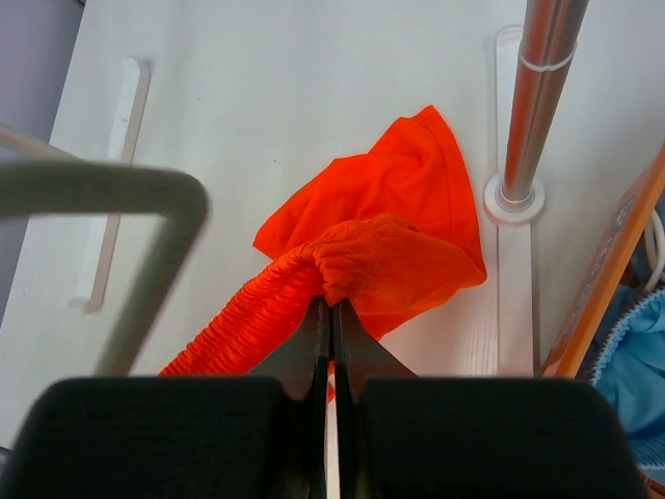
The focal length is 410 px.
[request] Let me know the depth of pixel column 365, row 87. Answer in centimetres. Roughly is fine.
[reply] 49 centimetres
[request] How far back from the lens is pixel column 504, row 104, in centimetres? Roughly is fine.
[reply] 42 centimetres
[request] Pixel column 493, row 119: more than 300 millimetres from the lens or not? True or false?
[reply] True
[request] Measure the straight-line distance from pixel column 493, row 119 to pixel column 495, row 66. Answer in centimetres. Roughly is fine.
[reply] 6 centimetres
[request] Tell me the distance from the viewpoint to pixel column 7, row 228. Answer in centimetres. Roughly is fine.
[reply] 61 centimetres
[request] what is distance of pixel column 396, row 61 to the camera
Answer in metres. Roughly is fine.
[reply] 0.49 metres
